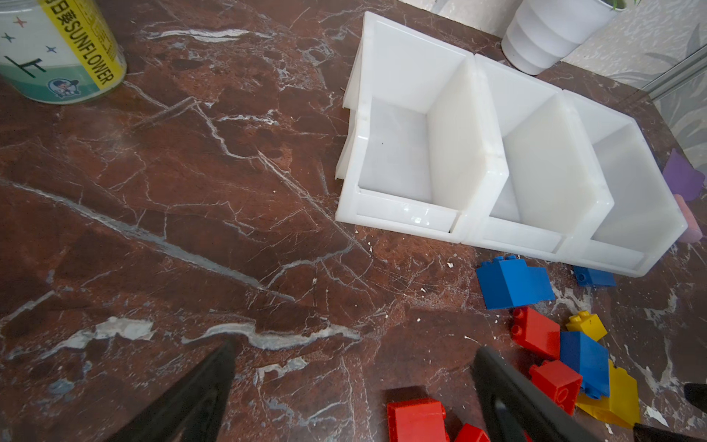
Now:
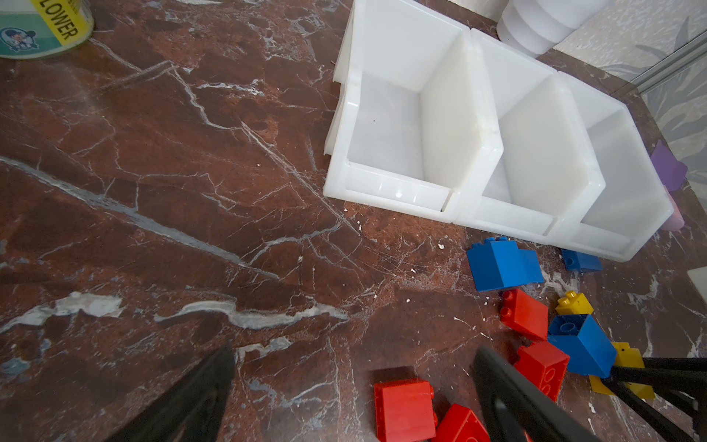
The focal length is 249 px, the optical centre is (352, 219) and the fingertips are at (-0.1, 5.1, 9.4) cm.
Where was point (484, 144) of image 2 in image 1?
[489, 168]
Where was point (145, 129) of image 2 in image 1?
[172, 162]
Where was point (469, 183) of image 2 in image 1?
[476, 206]
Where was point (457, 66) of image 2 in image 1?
[462, 91]
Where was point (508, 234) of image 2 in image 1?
[517, 252]
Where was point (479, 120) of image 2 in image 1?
[485, 145]
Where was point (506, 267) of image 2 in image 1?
[515, 285]
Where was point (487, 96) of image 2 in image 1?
[492, 120]
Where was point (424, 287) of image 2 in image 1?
[434, 306]
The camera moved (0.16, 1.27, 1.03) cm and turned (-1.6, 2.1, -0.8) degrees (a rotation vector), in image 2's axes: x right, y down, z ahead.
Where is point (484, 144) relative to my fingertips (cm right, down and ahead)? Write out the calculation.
Same point in image 1: (489, 168)
Lens distortion: small, but non-square pixels can throw off triangulation
Estimated depth ~ 19.6 cm
Right of the camera ~ 10.4 cm
Down from the camera ~ -5.5 cm
Offset = (right, down, depth) - fingertips = (10.4, -5.5, 19.6) - (-0.1, 5.1, 9.4) = (10.5, -10.6, 10.2) cm
Between the fingers? no
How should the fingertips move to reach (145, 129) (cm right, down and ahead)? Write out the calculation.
Same point in image 1: (172, 162)
Lens distortion: small
With the camera's turn undone = (172, 162) rotated by (1.6, -2.1, 0.8) degrees = (157, 150)
Parallax in y = 150 - 129 = 21 px
Pixels from centre = 150 - 219 = -69 px
Depth = (focal length * move down - pixels from centre * move ahead) / parallax = (249 * 1.27 - (-69) * 1.03) / 21 = (316.23 - (-71.07)) / 21 = 387.3 / 21 = 18.4 cm
Right of the camera ~ -15.3 cm
Down from the camera ~ -6.3 cm
Offset = (right, down, depth) - fingertips = (-15.3, -6.3, 18.4) - (-0.1, 5.1, 9.4) = (-15.2, -11.4, 9.0) cm
Between the fingers? no
